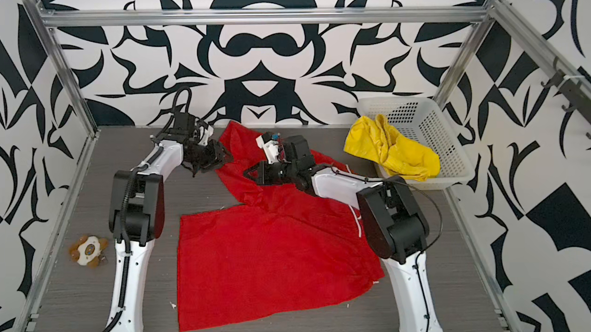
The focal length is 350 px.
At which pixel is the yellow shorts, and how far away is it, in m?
(371, 137), 1.040 m
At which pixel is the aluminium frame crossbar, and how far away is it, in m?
(486, 13), 0.944 m
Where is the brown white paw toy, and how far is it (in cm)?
(89, 250), 91.1 cm
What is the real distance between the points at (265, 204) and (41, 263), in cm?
64.2
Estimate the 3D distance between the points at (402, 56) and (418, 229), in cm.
67.1
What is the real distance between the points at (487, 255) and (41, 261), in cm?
124.1
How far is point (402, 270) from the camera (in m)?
0.618
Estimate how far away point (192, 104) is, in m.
1.219
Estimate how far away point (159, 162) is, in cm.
74.3
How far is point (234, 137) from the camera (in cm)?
118.0
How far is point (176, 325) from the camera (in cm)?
83.1
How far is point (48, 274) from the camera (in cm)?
92.3
